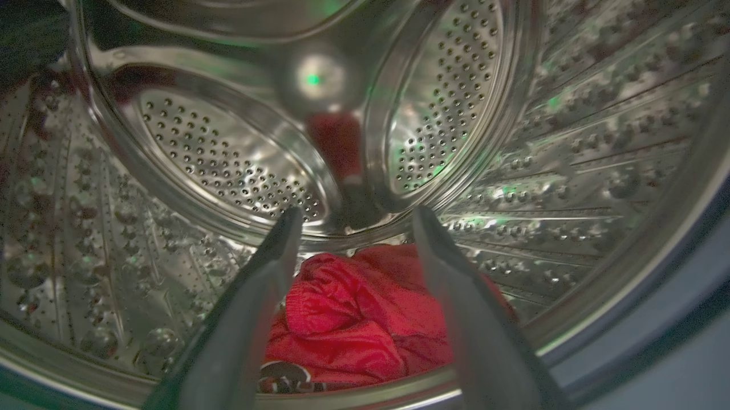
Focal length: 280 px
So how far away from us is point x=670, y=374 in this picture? The depth of point x=670, y=374 is 11.7 centimetres.
